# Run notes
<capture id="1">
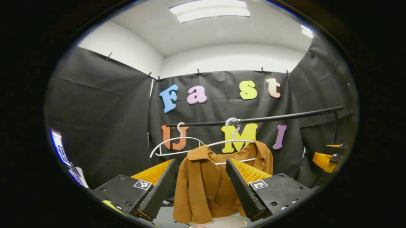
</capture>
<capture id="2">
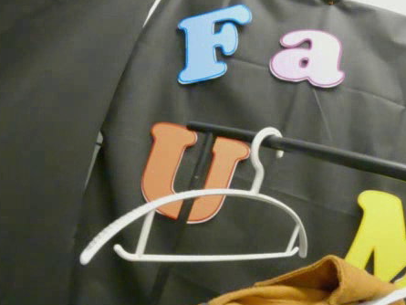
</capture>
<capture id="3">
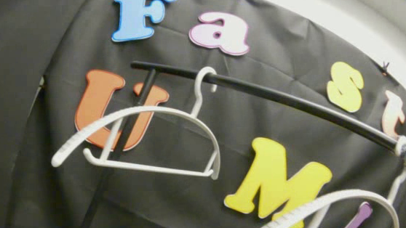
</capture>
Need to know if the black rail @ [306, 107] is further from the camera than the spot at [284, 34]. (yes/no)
no

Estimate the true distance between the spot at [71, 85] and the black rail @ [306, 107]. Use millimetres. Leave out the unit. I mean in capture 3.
761

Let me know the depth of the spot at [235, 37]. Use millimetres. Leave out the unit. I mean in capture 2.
883

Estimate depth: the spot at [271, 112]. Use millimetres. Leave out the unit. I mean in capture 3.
774

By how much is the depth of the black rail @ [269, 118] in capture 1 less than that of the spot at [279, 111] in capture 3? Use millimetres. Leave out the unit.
514

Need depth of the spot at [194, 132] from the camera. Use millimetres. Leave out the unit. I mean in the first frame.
941

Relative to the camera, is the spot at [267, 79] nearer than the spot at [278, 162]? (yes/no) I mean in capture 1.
no

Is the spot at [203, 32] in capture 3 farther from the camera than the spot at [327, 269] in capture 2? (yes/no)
yes

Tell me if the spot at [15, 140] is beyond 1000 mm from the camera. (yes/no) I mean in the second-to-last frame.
no

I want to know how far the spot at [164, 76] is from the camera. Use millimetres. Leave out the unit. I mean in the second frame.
933

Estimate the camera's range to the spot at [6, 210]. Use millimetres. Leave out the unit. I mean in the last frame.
573

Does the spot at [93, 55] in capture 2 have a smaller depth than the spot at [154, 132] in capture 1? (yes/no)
yes

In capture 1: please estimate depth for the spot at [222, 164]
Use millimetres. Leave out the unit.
311

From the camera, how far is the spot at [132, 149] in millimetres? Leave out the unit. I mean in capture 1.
759

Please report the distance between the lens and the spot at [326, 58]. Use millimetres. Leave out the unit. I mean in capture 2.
775

